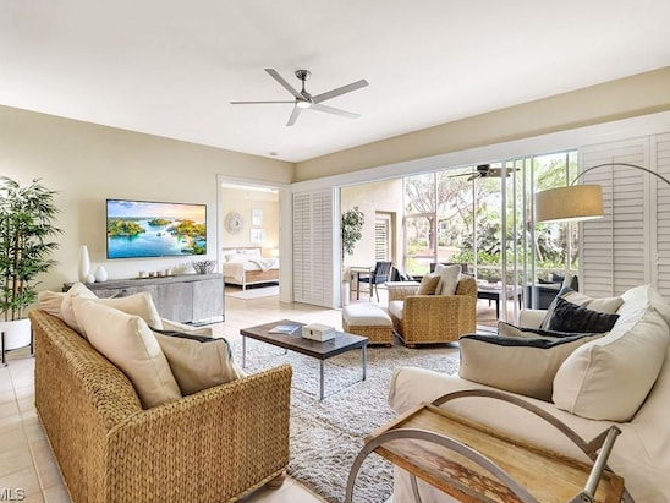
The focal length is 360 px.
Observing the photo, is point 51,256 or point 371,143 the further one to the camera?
point 371,143

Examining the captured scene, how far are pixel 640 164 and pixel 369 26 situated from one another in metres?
2.82

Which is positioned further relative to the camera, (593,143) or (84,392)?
(593,143)

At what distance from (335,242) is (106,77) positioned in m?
3.85

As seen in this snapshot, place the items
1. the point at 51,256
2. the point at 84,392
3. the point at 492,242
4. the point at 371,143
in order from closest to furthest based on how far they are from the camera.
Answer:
the point at 84,392 → the point at 51,256 → the point at 371,143 → the point at 492,242

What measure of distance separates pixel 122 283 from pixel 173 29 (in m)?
2.98

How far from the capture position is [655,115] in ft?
10.5

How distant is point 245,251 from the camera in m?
9.86

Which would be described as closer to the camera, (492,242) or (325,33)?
(325,33)

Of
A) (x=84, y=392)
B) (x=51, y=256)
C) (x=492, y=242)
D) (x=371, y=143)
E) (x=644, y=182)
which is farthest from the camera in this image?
(x=492, y=242)

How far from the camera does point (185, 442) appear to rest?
135 centimetres

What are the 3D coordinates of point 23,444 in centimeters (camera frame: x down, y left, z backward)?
(116, 186, -213)

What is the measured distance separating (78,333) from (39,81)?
2.74m

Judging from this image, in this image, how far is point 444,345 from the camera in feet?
13.3

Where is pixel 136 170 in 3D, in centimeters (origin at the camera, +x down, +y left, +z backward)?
(-109, 268, -478)

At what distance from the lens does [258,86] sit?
339cm

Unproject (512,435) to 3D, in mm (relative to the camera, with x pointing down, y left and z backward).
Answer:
(596, -578, -1173)

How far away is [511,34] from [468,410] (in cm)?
262

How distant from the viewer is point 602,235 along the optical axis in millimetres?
3524

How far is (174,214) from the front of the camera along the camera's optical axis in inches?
200

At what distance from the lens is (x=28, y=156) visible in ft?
13.0

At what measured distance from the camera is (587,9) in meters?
2.32

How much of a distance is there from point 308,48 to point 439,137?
2529 millimetres
